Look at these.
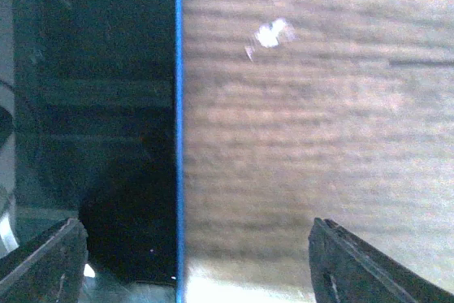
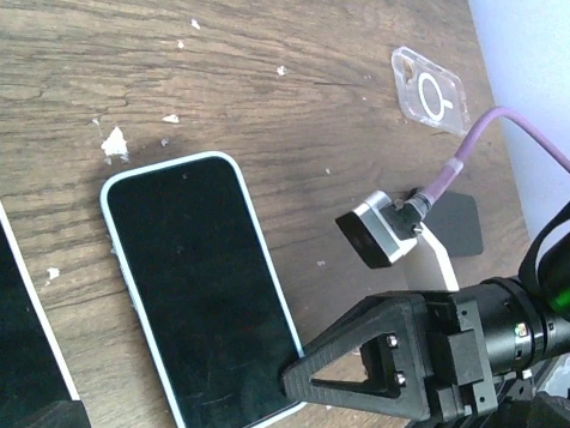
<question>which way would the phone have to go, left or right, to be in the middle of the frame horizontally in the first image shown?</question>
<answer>right</answer>
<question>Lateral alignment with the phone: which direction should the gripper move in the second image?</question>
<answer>left</answer>
